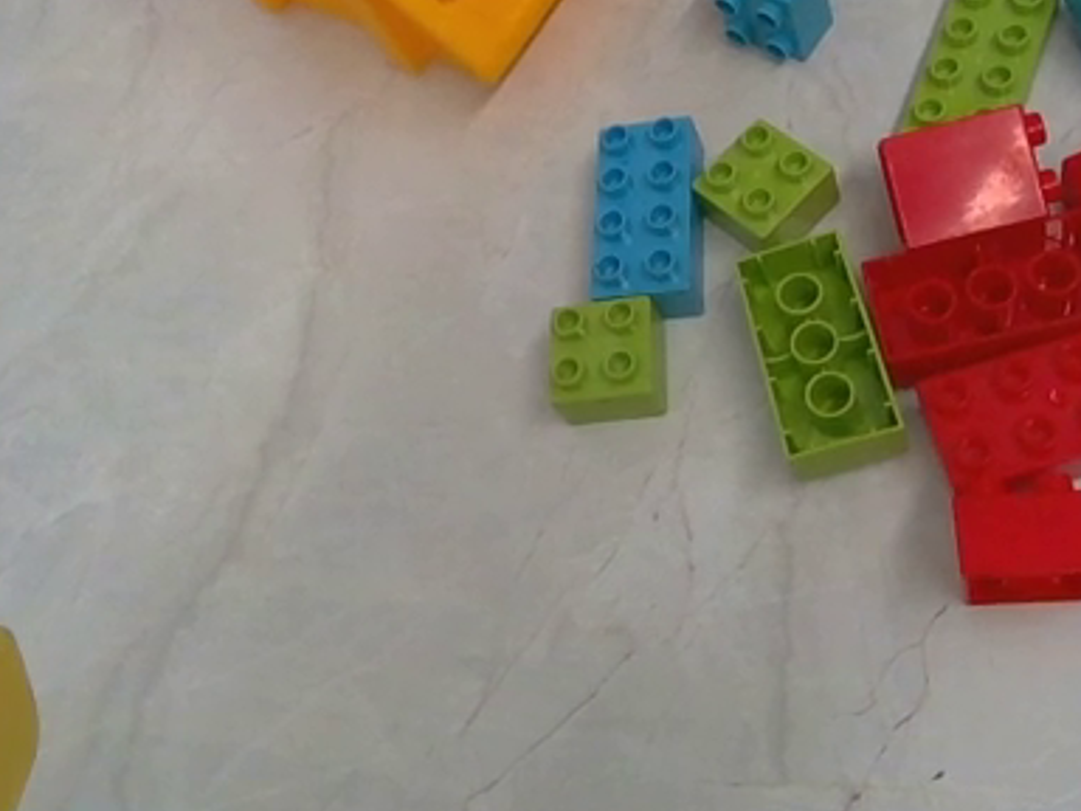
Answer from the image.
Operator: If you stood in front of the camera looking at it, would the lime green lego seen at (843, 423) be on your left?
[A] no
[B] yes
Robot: B
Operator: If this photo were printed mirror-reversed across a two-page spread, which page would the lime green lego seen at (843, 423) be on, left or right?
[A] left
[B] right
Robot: A
